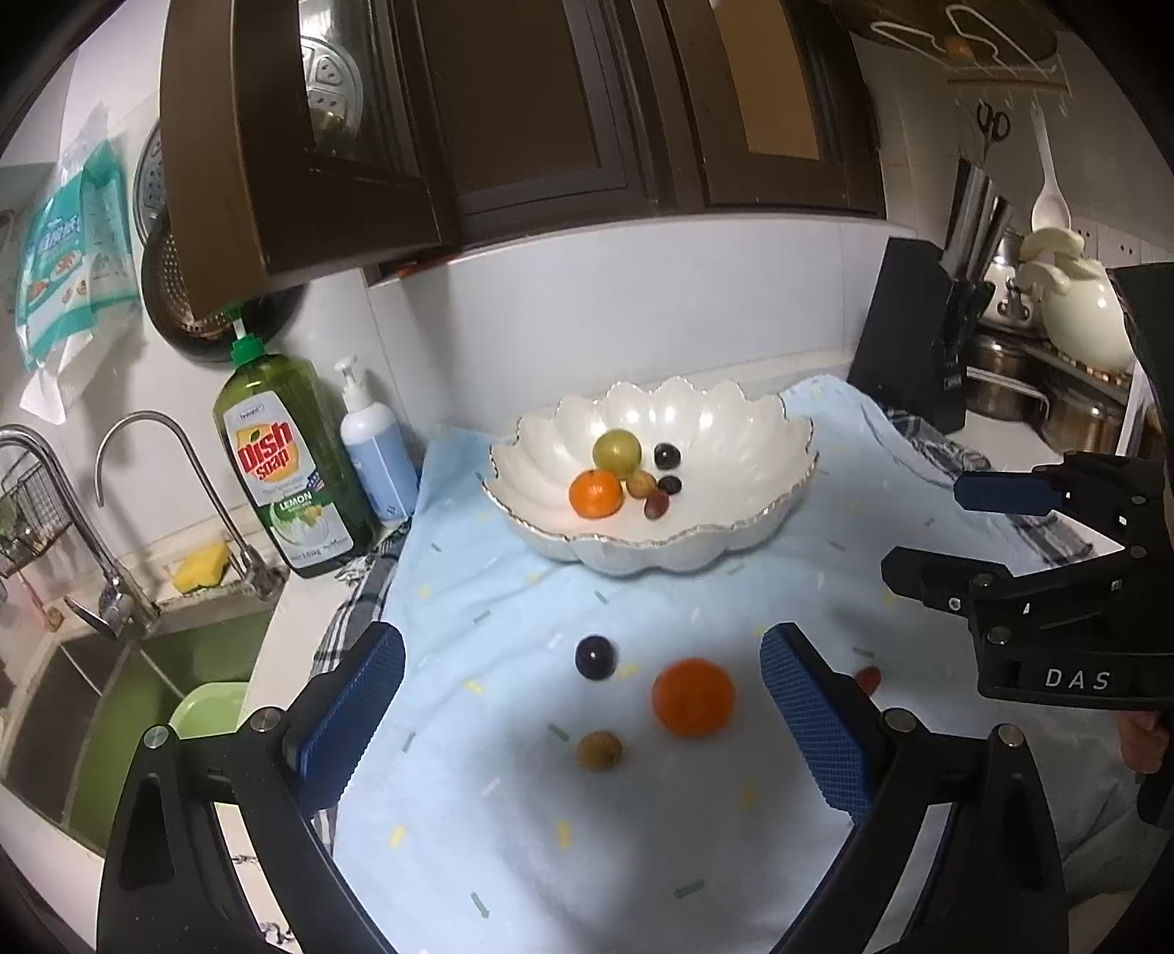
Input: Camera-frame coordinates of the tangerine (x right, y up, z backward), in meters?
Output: (0.013, 0.005, -0.381)
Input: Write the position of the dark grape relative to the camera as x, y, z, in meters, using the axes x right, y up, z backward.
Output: (0.007, -0.094, -0.259)
